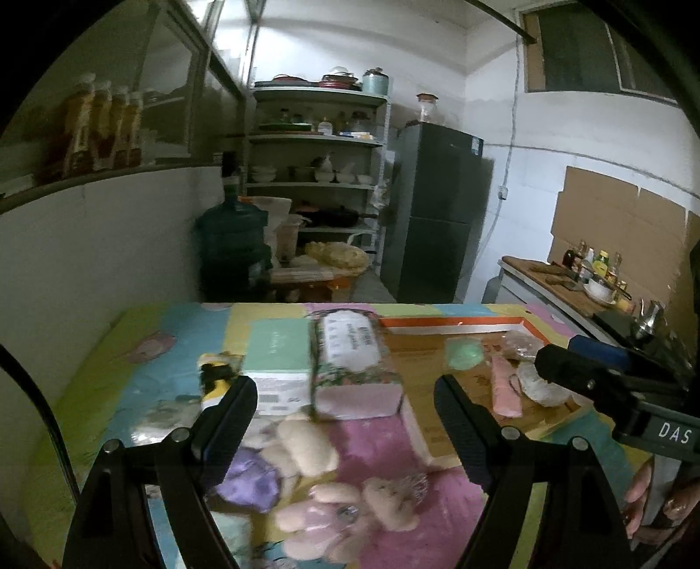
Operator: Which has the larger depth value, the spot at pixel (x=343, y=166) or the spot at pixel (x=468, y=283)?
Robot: the spot at pixel (x=468, y=283)
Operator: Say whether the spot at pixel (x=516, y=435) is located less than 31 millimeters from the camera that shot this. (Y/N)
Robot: N
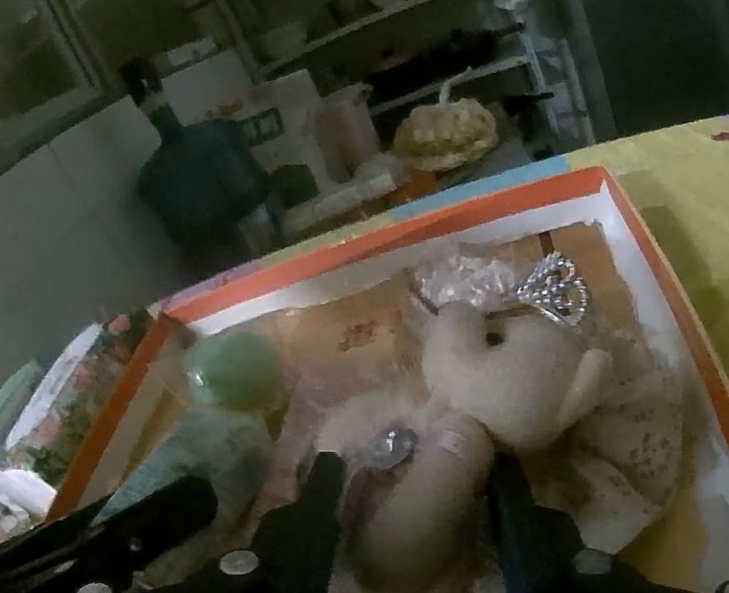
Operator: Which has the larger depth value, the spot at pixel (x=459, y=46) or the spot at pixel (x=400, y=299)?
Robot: the spot at pixel (x=459, y=46)
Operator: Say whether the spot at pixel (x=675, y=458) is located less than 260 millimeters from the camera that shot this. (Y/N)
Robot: Y
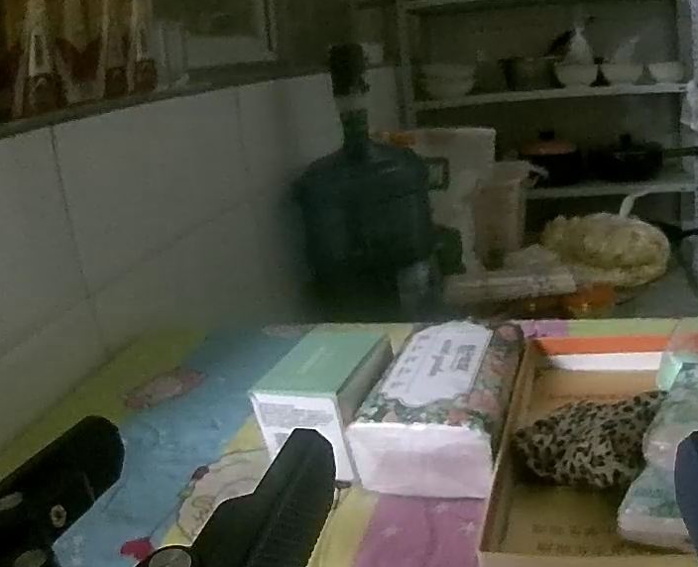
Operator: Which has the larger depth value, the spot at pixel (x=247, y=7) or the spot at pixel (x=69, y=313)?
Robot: the spot at pixel (x=247, y=7)
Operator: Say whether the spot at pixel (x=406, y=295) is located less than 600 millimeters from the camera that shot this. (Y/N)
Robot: N
